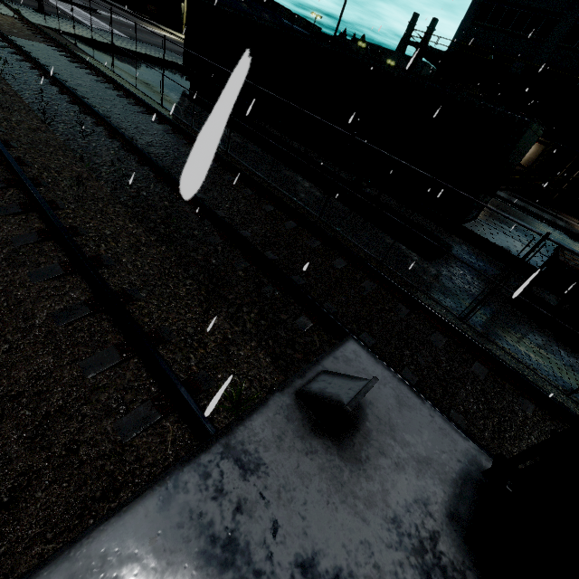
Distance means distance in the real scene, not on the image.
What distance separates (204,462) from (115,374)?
6.98 ft

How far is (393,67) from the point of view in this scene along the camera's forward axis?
26.9ft

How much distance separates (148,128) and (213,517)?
9.95 meters

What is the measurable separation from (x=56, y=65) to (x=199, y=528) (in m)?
15.1

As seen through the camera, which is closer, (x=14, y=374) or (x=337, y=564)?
(x=337, y=564)

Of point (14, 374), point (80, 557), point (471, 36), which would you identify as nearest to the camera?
point (80, 557)

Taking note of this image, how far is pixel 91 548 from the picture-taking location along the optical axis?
0.95 m

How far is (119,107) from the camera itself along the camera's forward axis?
9.09m

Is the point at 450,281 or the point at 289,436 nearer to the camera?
the point at 289,436

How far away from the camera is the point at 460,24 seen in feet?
94.6

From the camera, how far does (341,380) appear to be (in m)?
1.63

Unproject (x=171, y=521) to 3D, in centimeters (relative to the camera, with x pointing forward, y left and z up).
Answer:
(106, 43, -85)

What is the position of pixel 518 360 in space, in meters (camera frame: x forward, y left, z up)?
(5.52, -4.37, -1.35)

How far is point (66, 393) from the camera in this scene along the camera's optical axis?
8.57 ft

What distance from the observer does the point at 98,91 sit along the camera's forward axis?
31.4 feet

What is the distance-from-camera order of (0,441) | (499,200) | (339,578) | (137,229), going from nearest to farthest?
(339,578) → (0,441) → (137,229) → (499,200)

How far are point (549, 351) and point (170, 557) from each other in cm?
906

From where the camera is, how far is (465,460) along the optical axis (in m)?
1.66

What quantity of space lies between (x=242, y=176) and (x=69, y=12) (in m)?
31.5

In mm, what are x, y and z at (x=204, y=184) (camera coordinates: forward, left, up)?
(6820, 2014, 2483)

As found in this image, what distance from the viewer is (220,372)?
3275 millimetres

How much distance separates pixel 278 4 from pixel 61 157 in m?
85.1
